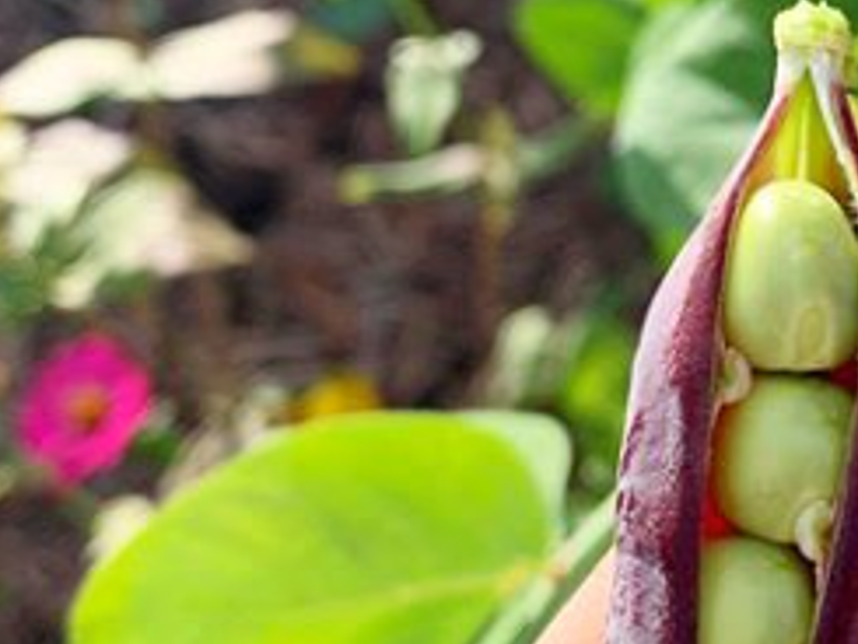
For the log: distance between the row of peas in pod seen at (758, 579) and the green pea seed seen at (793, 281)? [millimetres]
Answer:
16 millimeters
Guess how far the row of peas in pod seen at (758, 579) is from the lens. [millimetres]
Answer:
205 millimeters
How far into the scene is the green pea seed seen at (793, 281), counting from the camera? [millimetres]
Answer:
202 millimeters
